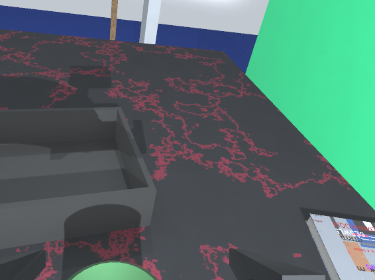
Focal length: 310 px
Compared with the fingertips, the bin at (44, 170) sits off to the side by 0.15 m to the left.
Measured along the approach axis, the fingertips are short of the bin by 0.28 m.
